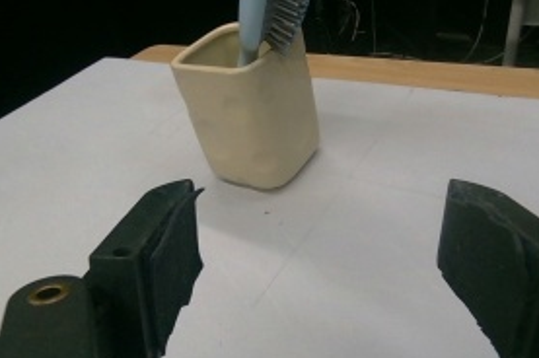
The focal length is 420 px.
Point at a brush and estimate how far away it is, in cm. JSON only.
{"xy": [259, 14], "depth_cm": 26.3}
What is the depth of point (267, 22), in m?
0.27
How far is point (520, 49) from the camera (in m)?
1.82
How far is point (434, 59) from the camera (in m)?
1.76
